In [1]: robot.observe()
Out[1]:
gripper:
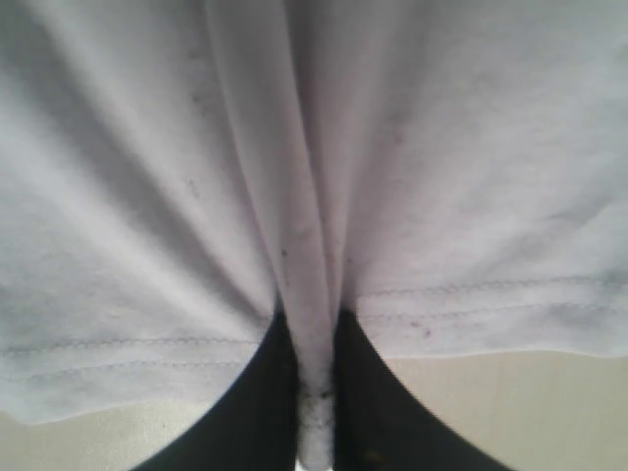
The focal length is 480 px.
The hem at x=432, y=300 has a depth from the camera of 12 cm.
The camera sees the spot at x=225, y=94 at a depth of 9 cm.
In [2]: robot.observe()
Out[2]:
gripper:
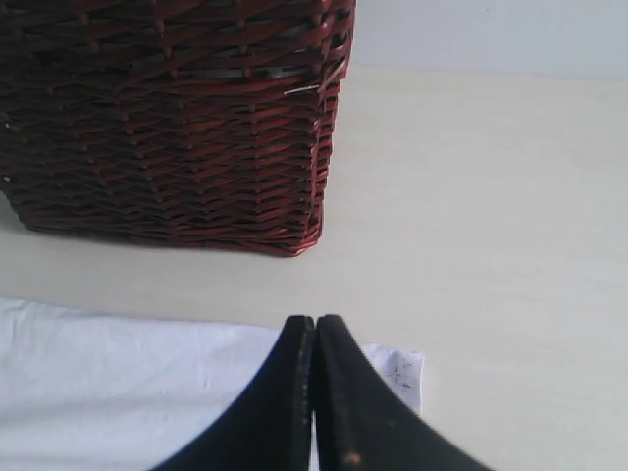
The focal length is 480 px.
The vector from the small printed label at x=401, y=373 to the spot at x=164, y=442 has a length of 18 cm.
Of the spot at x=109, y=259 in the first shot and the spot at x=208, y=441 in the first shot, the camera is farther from the spot at x=109, y=259 in the first shot.
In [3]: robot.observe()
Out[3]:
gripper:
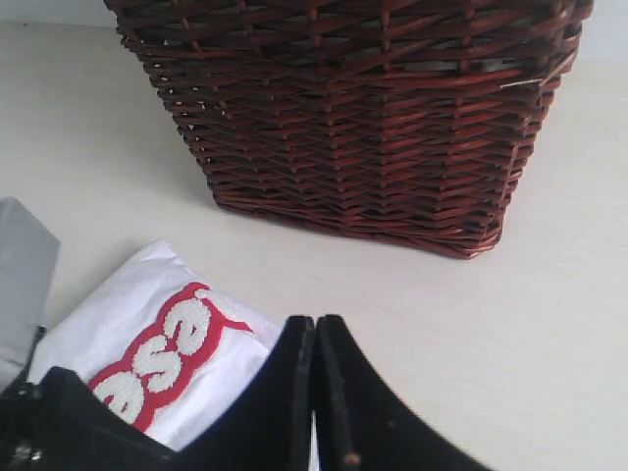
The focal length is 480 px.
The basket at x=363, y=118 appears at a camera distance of 31 cm.
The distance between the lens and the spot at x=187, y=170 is 54 cm.
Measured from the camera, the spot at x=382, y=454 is 6 cm away.
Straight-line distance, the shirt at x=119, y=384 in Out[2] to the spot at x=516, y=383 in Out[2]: 30 cm.
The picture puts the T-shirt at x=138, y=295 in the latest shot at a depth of 43 cm.
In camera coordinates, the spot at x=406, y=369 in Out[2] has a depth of 38 cm.
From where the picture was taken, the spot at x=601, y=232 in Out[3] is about 42 cm away.
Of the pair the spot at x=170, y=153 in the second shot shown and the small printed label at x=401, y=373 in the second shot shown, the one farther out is the small printed label at x=401, y=373 in the second shot shown.
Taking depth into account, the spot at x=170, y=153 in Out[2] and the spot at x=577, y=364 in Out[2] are 34 cm apart.
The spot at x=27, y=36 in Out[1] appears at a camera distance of 9 cm.
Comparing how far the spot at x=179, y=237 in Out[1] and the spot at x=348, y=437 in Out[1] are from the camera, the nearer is the spot at x=348, y=437 in Out[1].
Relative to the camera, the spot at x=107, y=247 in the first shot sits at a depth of 11 cm.
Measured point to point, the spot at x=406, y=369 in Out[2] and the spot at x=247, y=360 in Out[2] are 12 cm apart.
